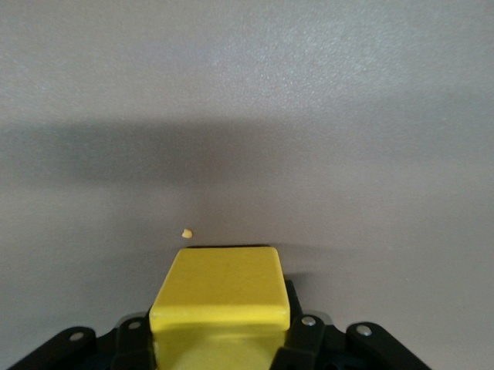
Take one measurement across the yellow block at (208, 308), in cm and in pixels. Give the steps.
True size ≈ 4.9 cm
Edge pixels: (151, 308), (289, 308)
Size in pixels = 289 - 151 = 138 px
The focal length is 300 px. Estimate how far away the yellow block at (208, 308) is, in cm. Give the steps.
Distance = focal length × true size / size in pixels = 300 × 4.9 / 138 = 10.7 cm
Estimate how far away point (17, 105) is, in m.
0.13
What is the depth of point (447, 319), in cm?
15.8
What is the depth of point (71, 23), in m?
0.12
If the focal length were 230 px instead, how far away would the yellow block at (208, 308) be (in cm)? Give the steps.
Distance = focal length × true size / size in pixels = 230 × 4.9 / 138 = 8.2 cm
